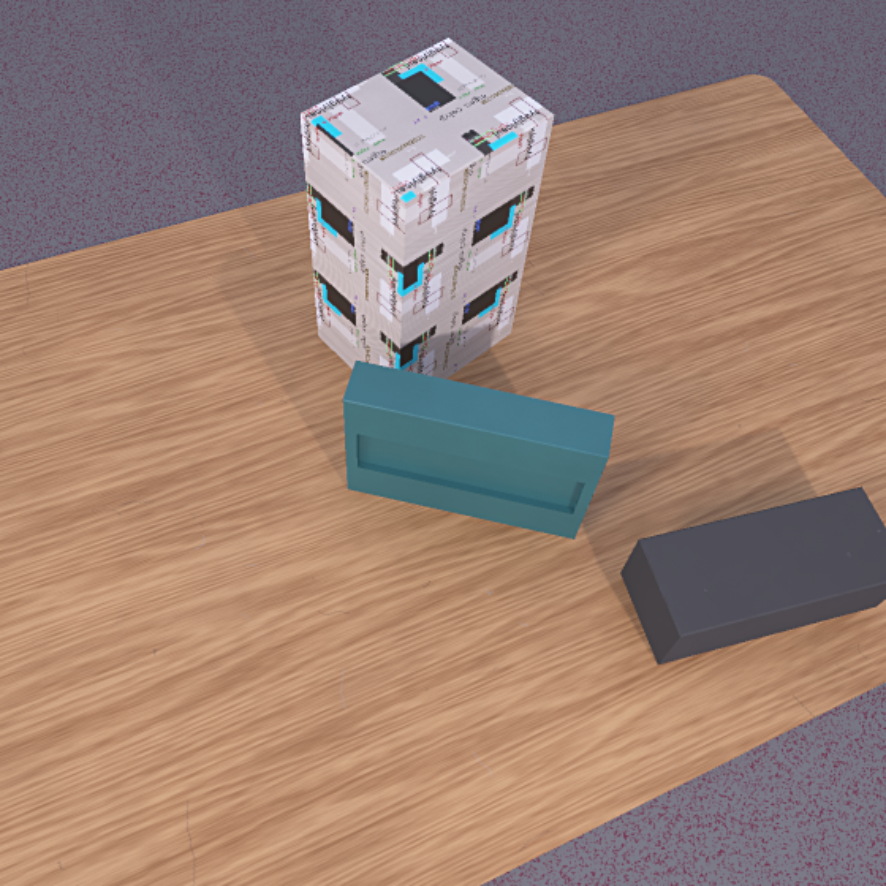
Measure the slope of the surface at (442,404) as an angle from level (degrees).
0°

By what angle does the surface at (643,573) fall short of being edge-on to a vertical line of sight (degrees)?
0°

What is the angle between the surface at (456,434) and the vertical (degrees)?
0°

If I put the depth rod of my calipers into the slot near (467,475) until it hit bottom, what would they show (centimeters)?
0.4 centimetres

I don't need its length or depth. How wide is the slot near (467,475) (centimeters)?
3.0 centimetres

